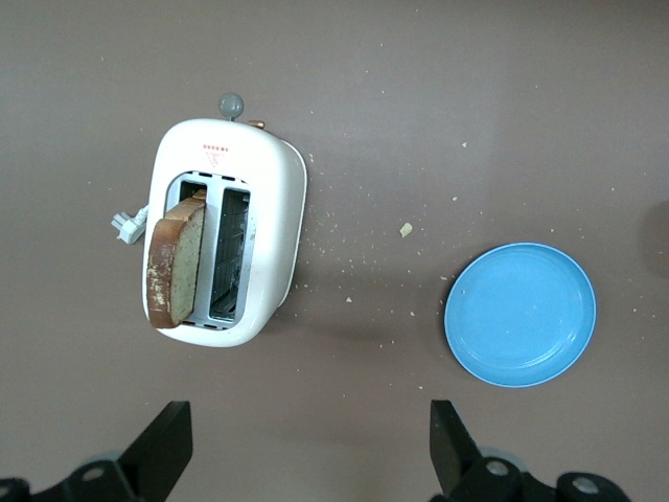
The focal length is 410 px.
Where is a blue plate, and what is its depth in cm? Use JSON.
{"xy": [521, 307], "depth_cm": 54.5}
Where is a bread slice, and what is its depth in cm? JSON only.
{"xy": [172, 264], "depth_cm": 31.9}
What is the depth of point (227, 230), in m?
0.400
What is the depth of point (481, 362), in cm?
55.5
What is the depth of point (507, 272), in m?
0.537
